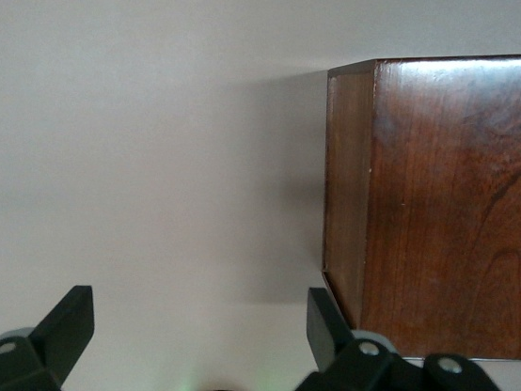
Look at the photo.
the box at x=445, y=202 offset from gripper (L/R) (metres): 0.249 to the right
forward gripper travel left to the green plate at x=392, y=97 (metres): Not visible.
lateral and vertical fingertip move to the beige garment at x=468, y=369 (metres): No beige garment visible.
